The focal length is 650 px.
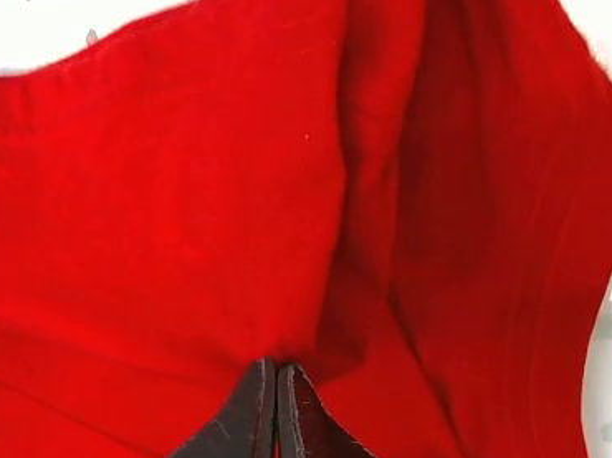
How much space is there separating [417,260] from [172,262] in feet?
0.24

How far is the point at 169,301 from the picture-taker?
205 mm

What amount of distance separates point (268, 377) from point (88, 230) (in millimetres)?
108

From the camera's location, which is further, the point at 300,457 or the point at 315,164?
the point at 315,164

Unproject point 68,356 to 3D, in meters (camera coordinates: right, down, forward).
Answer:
(-0.089, 0.048, 0.238)

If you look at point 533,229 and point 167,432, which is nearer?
point 533,229

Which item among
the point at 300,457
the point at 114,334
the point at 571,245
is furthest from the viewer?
the point at 114,334

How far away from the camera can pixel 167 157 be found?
19.9cm

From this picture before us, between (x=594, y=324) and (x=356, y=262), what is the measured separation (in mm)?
66

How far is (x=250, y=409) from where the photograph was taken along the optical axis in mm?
108

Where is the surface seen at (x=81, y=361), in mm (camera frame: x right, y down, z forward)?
(-84, 49, 237)

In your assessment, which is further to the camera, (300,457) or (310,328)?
(310,328)

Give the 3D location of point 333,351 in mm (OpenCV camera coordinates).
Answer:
(8, 37, 194)

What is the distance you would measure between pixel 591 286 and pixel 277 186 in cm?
8.8

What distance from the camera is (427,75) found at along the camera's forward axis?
179mm

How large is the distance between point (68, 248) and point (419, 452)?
0.430ft

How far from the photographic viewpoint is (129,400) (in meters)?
0.23

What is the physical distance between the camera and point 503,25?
172mm

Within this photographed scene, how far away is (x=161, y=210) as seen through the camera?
0.20m

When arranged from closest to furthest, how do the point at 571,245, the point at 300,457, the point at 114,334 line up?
1. the point at 300,457
2. the point at 571,245
3. the point at 114,334

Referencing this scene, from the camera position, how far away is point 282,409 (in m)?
0.11

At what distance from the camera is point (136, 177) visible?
204mm

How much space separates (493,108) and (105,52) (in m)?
0.12
